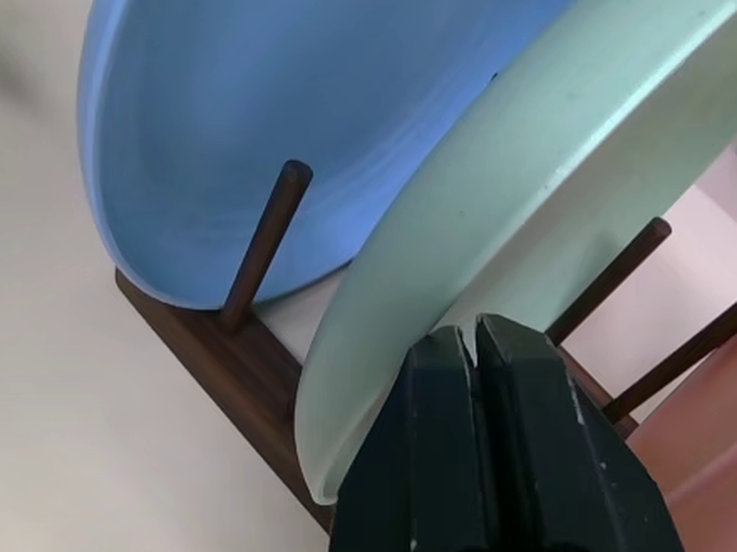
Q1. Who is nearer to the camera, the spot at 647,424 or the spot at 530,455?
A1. spot at 530,455

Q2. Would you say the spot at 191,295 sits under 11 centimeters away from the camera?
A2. no

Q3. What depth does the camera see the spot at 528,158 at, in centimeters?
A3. 8.2

